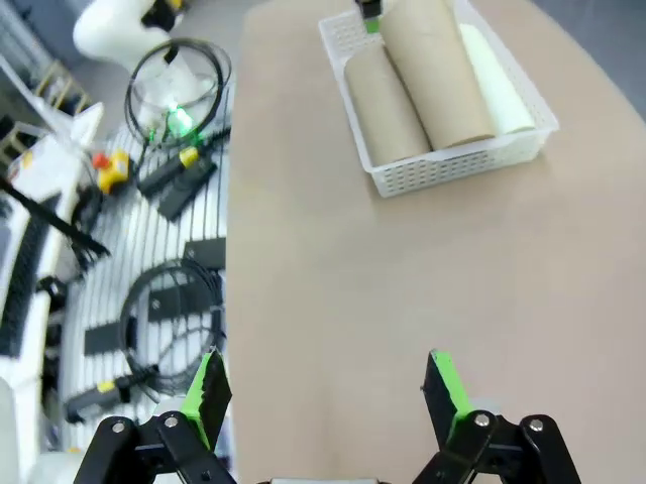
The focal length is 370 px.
I'm trying to tell which is farther from the camera, pixel (x=400, y=128) or pixel (x=505, y=445).
Pixel (x=400, y=128)
I'm trying to tell which is farther from the camera, pixel (x=70, y=197) or pixel (x=105, y=26).
Pixel (x=70, y=197)
I'm trying to tell which is farther from the camera, pixel (x=490, y=460) or pixel (x=81, y=283).
Pixel (x=81, y=283)
Does pixel (x=604, y=185) lie beyond 50 cm of the camera? True or false?
False
